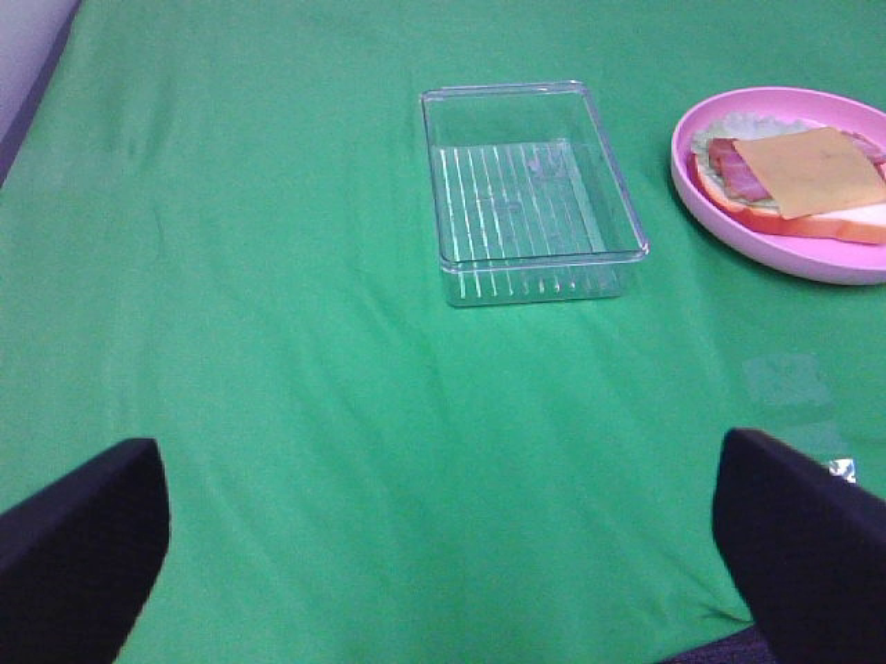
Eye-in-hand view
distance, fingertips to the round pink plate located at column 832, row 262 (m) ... 0.423
